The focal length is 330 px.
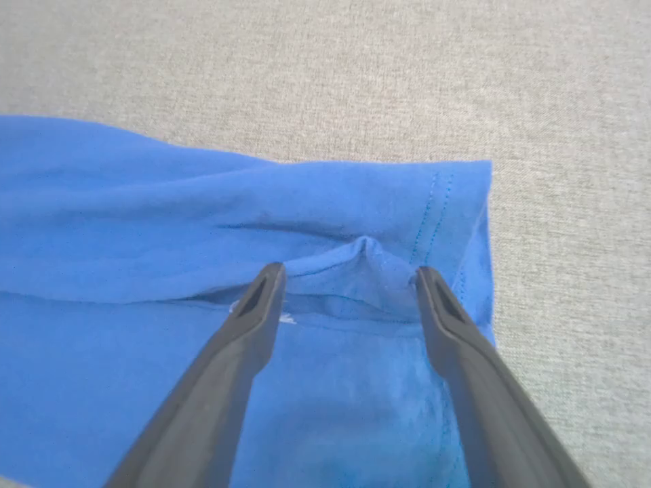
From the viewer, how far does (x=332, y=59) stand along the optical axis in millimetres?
170

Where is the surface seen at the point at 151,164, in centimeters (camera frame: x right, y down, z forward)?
(-7.9, -3.6, 15.3)

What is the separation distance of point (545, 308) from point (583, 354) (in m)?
0.02

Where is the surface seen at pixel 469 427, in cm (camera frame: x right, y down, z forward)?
(3.0, 3.8, 6.7)

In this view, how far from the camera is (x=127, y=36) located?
7.50 inches

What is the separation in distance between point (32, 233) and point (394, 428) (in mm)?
173

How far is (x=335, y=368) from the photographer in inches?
4.88

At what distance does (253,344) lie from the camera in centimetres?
8.1

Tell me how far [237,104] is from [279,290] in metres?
0.11

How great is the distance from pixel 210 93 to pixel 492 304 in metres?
0.17

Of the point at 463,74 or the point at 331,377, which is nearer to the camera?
the point at 331,377

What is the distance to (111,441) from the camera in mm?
125

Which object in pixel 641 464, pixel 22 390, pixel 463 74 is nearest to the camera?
pixel 641 464

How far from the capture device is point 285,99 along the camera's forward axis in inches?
6.54

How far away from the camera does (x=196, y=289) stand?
13.6cm

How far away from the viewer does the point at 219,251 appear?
0.14 metres

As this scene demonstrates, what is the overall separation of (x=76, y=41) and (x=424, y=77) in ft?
0.66

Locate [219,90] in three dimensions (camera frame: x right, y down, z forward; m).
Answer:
(-0.055, -0.079, 0.172)

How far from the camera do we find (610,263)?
0.13 metres

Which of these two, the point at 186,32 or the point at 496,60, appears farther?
the point at 186,32

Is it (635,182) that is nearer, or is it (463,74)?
(635,182)

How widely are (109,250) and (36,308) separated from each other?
3.9 centimetres

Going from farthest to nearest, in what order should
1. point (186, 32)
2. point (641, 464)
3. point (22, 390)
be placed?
point (186, 32)
point (22, 390)
point (641, 464)
